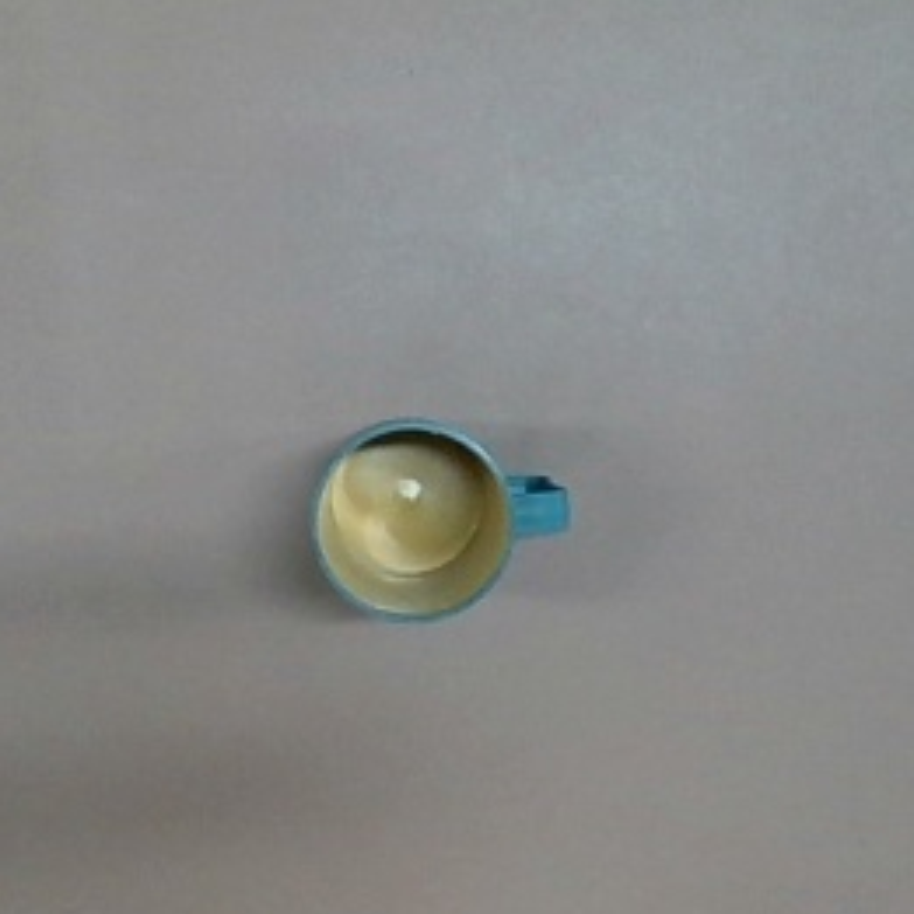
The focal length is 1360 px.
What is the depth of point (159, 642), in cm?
65.2
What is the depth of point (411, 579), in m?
0.628
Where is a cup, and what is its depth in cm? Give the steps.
Location: (421, 520)
Edge pixels: (380, 616), (478, 442)
Apparent size = √((478 − 380)² + (616 − 442)²) = 200 px
Actual size ≈ 8.9 cm
Distance from the camera = focal length × actual size / apparent size = 1360 × 8.9 / 200 = 60.5 cm
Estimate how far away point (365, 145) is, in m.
0.608
